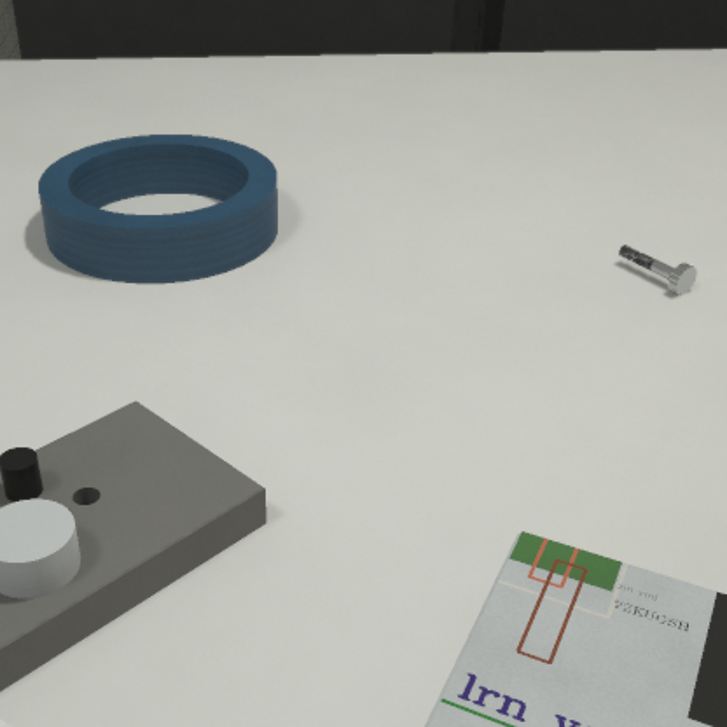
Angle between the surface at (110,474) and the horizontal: 0°
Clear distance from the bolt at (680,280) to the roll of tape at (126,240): 14.2 centimeters
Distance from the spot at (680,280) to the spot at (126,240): 21.4 centimeters
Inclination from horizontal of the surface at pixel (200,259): 90°
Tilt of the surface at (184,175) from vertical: 0°
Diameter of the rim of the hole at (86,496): 0.8 centimeters
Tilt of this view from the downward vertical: 57°
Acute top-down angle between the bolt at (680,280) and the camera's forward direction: 39°
